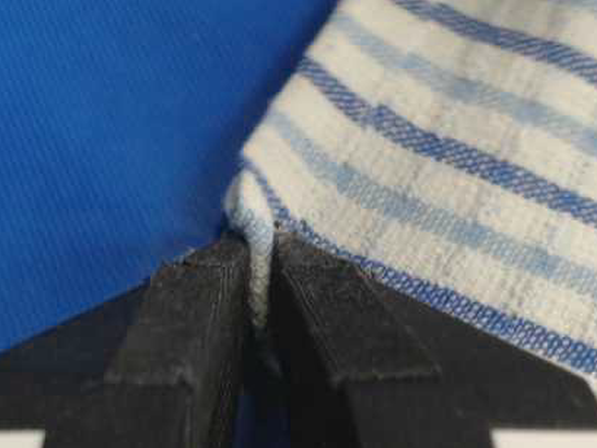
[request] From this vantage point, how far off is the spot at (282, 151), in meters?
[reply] The spot at (282, 151) sits about 0.169 m away.
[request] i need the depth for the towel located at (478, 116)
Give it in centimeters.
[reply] Somewhere near 17.6 cm.
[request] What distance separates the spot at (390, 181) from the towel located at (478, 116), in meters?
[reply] ~0.021 m
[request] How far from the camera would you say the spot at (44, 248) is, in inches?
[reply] 5.9 in, roughly.
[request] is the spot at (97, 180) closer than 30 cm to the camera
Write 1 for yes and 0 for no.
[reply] 1
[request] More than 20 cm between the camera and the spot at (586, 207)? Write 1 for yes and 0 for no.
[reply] 0
